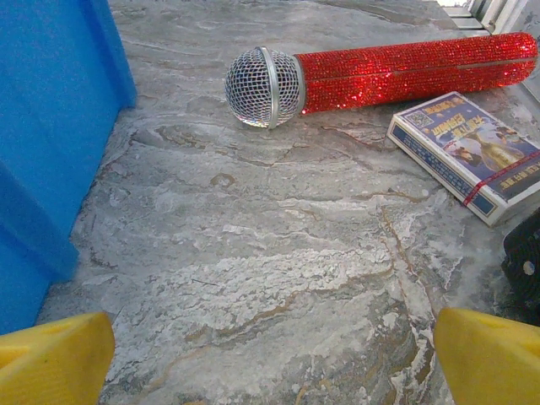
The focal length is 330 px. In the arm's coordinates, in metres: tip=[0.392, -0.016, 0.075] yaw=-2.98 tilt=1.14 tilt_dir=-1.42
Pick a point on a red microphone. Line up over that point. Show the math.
Red microphone: pixel (405, 67)
Going straight down, the gripper lands at: (273, 375)
Error right in the picture ≈ 0.093 m
Error up in the picture ≈ 0.180 m
Picture right, in the arm's axes = (cos(yaw), sin(yaw)) = (cos(-2.98), sin(-2.98)) = (-0.987, -0.161)
Picture up, in the arm's axes = (-sin(yaw), cos(yaw)) = (0.161, -0.987)
Move = error right × picture right + error up × picture up = 0.093 × (-0.987, -0.161) + 0.180 × (0.161, -0.987) = (-0.063, -0.193) m
Target = tip + move = (0.392, -0.016) + (-0.063, -0.193) = (0.329, -0.209) m
Distance to move = √((-0.063)² + (-0.193)²) = 0.203 m
Lined up to begin with (within 0.02 m)? 0.203 ≥ 0.02, so no
